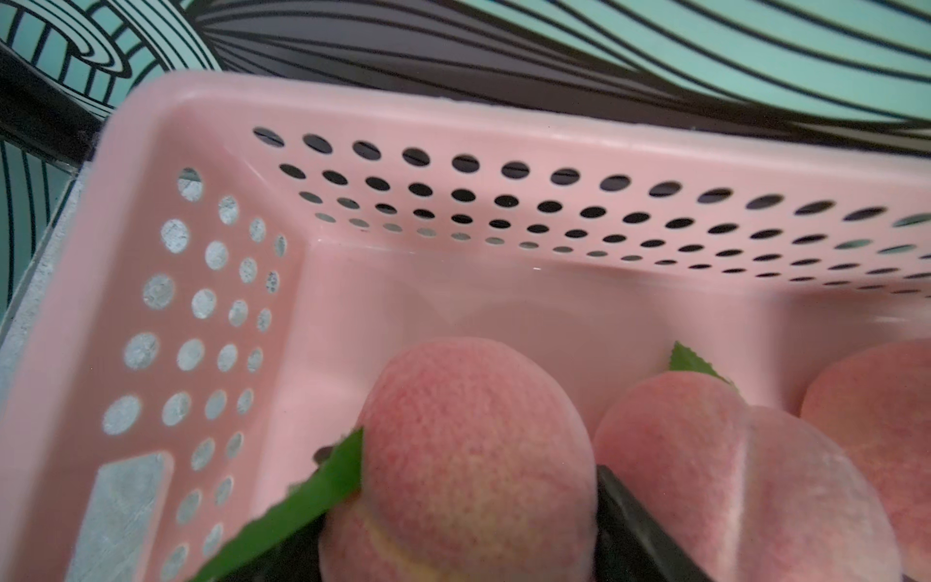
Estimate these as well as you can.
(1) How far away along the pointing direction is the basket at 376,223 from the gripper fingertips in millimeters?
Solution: 72mm
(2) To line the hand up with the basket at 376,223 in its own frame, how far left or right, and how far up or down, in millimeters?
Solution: 35mm left, 52mm up
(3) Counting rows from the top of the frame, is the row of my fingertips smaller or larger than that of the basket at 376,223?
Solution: Larger
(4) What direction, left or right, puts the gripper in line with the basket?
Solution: Left
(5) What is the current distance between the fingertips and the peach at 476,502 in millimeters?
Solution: 33mm
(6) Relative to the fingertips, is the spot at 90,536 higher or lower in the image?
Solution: Lower
